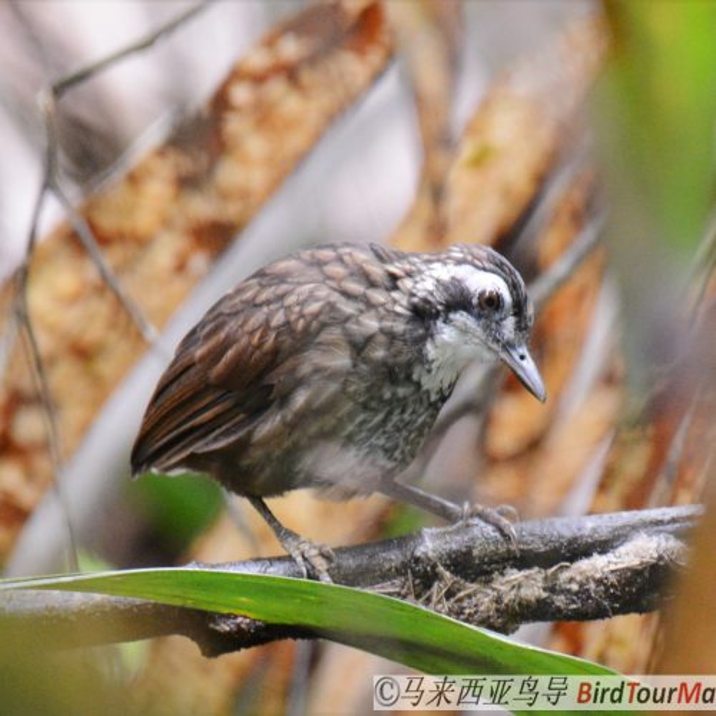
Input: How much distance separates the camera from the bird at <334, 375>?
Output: Depth: 56.3 cm.
